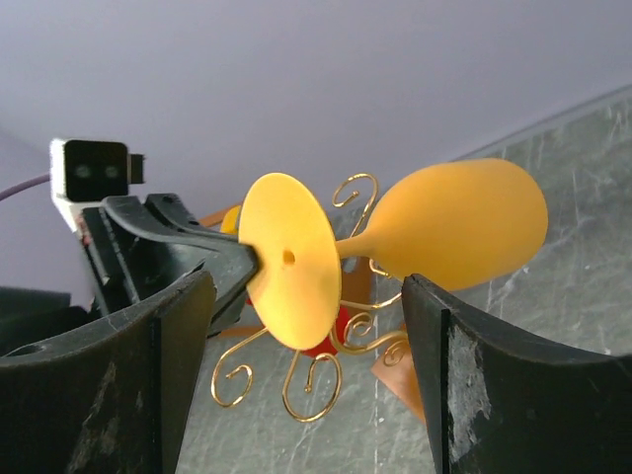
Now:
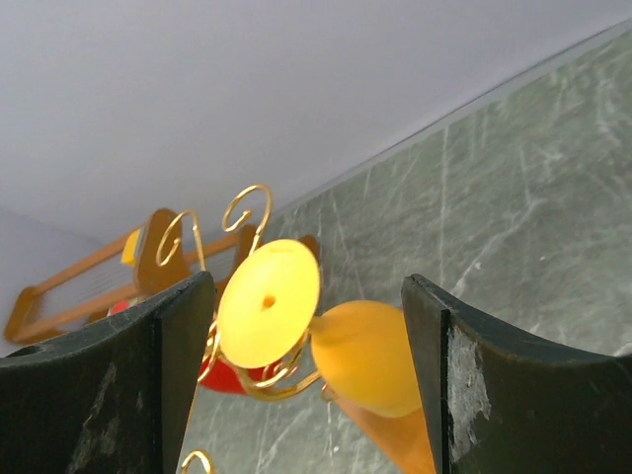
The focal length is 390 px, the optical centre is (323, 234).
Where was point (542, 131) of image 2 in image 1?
[595, 158]
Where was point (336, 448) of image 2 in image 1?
[381, 419]
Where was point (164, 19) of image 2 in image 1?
[277, 34]
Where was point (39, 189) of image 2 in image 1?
hidden
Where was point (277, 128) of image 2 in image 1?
[351, 135]
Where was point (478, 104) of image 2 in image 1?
[535, 130]
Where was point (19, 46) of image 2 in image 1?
[156, 48]
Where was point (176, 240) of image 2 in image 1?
hidden
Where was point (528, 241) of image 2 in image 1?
[575, 252]
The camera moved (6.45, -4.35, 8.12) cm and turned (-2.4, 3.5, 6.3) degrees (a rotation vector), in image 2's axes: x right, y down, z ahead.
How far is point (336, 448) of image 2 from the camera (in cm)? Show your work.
Match in image 1: (381, 419)
Lens distortion: small
Without the rotation = (381, 419) rotated by (2.4, -3.5, -6.3) degrees = (375, 392)
Parallax in y = 392 - 448 = -56 px
Pixels from centre = 392 - 234 = 158 px
Depth = (focal length * move down - pixels from centre * move ahead) / parallax = (390 * (-4.35) - 158 * 8.12) / (-56) = (-1696.5 - 1282.96) / (-56) = -2979.46 / (-56) = 53.2 cm
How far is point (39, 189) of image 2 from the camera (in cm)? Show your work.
Match in image 1: hidden, so can't triangulate
Depth: about 75.3 cm
